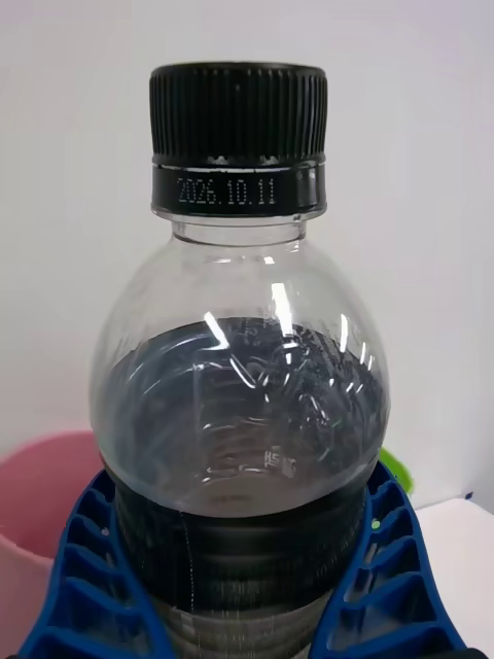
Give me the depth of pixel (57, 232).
31.0 cm.
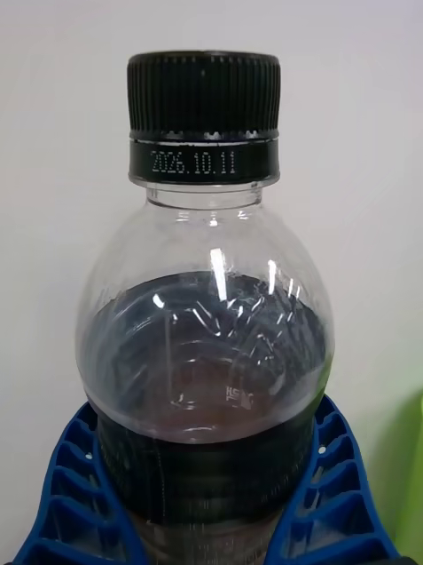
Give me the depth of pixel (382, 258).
24.7 cm.
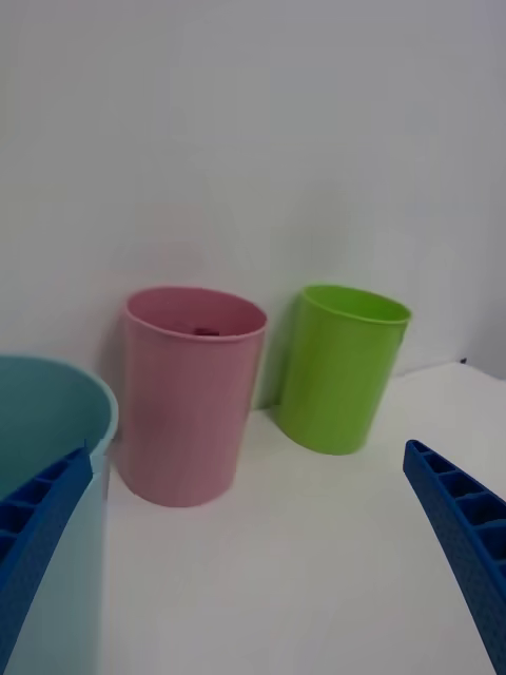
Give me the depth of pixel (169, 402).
43.3 cm.
